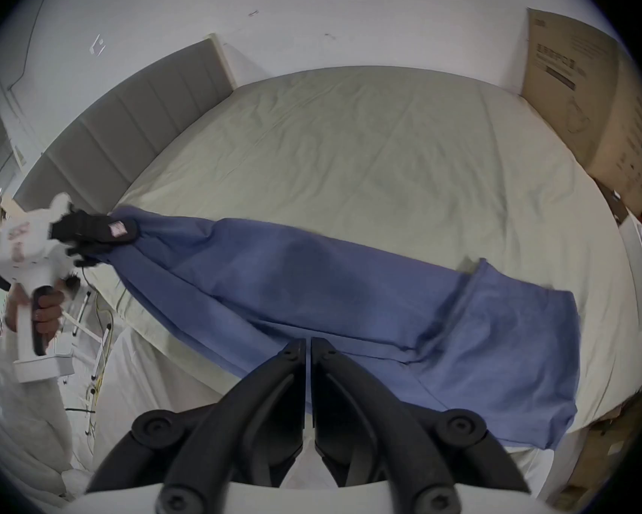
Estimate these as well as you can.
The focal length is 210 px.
- the spot at (200,156)/the spot at (426,148) farther from lens: spot at (200,156)
- estimated 3D distance, the spot at (137,374) to the spot at (169,340) (centimetres): 11.4
- estimated 3D distance, the spot at (426,148) to the spot at (200,156) (centimetres): 54.4
- direct distance the spot at (360,296)–the spot at (155,345) (centimetres): 30.2
- depth to the spot at (178,395) (centimetres): 21.1
